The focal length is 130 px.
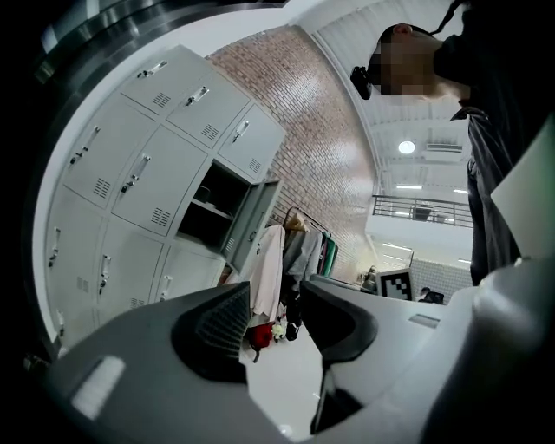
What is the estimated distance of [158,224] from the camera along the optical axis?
0.439 m

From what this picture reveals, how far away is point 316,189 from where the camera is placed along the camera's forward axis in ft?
6.105

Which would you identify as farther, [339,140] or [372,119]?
[372,119]

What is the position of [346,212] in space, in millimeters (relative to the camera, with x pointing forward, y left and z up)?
(2755, -1549, 168)

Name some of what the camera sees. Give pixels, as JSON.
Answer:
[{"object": "open locker", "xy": [213, 213]}]

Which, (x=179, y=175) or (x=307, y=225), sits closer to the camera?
(x=179, y=175)

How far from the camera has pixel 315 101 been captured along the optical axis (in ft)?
5.399

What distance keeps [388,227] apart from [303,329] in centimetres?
423.9

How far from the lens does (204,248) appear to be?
59.6 centimetres

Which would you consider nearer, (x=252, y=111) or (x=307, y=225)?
(x=252, y=111)

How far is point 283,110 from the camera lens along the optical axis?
128.2cm

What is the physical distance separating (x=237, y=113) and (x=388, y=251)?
715.4 centimetres

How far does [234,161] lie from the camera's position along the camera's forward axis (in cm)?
62.6

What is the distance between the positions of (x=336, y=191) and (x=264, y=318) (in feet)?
7.481

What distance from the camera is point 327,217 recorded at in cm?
218.0

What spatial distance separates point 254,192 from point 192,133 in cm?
41.3

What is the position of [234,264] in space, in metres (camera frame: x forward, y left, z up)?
(0.510, 0.177, -0.184)

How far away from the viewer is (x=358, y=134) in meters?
3.027
